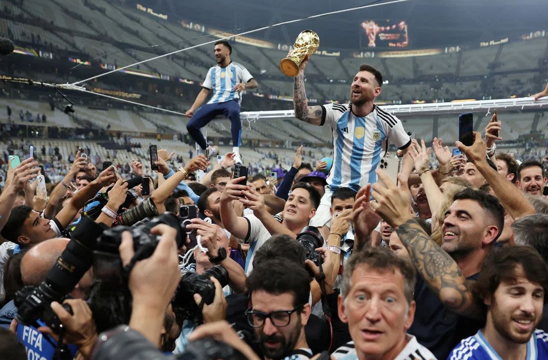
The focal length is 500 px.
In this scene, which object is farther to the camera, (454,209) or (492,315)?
(454,209)

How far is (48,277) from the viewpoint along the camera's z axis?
1780 mm

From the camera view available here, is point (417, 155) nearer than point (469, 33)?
Yes

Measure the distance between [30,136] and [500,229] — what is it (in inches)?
911

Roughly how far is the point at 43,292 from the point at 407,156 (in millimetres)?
3264

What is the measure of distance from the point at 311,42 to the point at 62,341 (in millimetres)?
3438

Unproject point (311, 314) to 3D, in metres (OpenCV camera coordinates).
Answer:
(0.19, 0.68, 2.53)

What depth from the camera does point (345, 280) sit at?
1.96 meters

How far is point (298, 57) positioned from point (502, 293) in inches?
115

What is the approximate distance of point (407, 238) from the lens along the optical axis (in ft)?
7.24

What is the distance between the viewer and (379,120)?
462cm

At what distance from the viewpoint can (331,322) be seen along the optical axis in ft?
8.62

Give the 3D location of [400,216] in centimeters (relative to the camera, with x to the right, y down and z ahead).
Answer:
(56, 16, 224)

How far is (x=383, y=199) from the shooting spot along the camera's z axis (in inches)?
88.1

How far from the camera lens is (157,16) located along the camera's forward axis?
31.0m

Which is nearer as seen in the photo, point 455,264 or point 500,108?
point 455,264

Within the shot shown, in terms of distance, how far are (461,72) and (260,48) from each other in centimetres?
1496

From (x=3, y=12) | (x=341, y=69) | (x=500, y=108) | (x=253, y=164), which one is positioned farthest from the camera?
(x=341, y=69)

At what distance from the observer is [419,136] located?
3272 centimetres

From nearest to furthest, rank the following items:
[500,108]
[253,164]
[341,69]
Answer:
[500,108] → [253,164] → [341,69]

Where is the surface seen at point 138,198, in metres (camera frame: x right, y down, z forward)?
(-1.53, 0.21, 5.67)

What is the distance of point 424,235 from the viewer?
7.22 ft

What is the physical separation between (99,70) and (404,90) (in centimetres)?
2160
